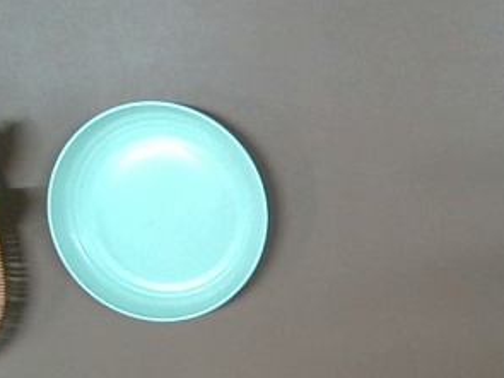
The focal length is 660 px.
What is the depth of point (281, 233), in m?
0.614
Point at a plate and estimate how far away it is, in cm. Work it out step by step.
Position in the image: (158, 207)
Edge pixels: (48, 211), (267, 211)
Apparent span = 267 - 48 = 219 px
Real span ≈ 19.8 cm
Depth = focal length · real span / apparent span = 660 · 19.8 / 219 = 59.7 cm
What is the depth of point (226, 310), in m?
0.634
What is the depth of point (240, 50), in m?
0.578
